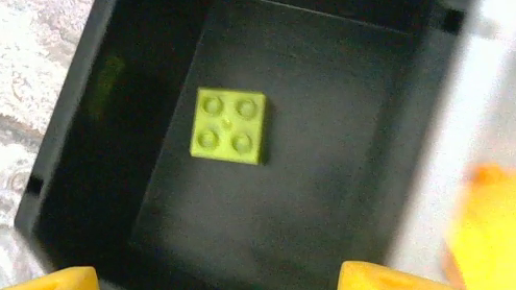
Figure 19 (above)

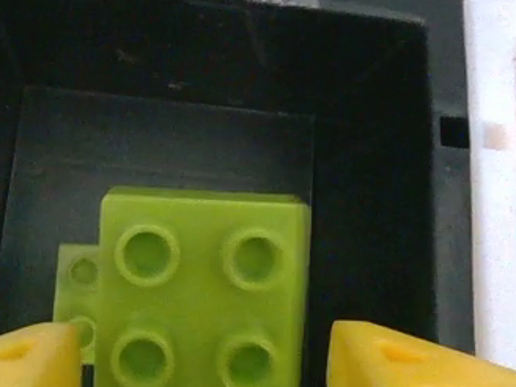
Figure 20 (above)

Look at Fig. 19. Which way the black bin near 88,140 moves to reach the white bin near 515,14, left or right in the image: right.
